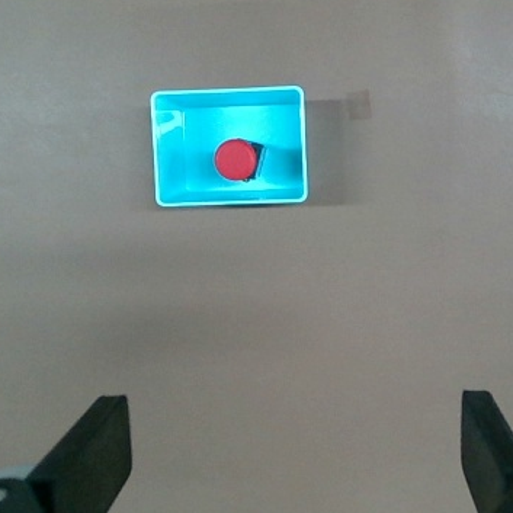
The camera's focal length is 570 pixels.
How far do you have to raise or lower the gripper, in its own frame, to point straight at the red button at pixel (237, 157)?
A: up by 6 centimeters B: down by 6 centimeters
A
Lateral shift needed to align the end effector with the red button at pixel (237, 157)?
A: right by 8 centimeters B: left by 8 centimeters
B
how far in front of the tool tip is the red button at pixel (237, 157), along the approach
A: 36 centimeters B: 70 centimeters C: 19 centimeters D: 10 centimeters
A
